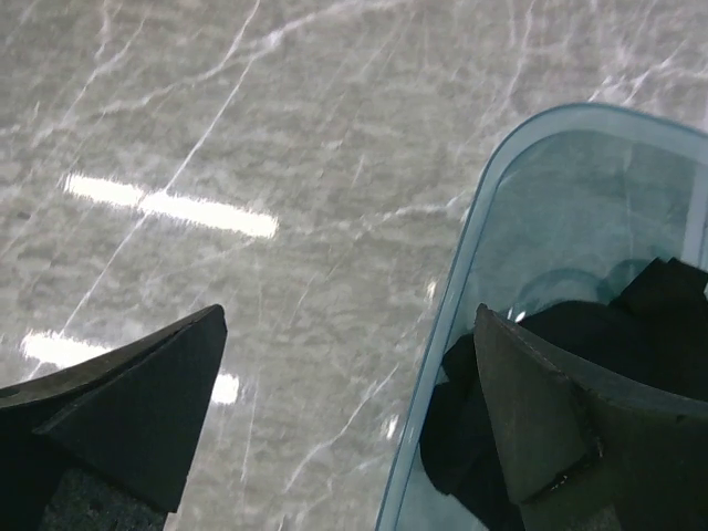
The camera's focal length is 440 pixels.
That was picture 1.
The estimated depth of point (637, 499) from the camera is 6.4cm.
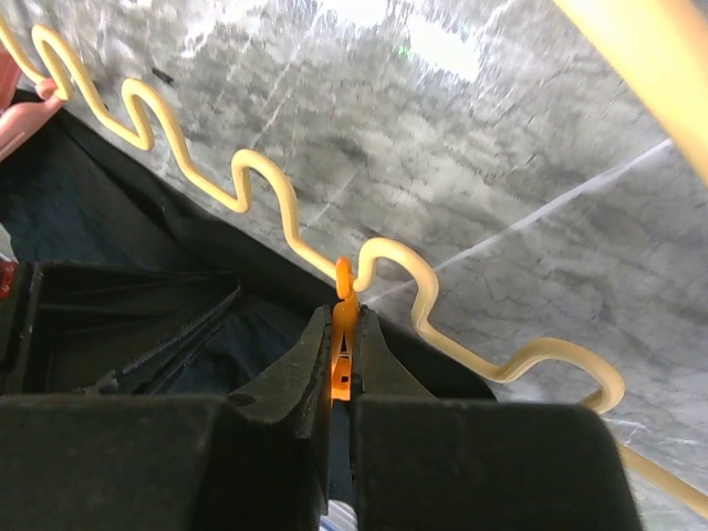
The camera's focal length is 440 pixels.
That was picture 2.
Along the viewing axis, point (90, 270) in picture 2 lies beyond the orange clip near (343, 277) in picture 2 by 4.2cm.
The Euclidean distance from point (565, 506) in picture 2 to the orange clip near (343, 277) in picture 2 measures 11.2cm.
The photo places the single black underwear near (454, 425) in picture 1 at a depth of 29.5cm.
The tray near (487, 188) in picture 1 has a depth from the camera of 35.4cm.
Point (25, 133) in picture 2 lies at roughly 19.9cm from the camera.
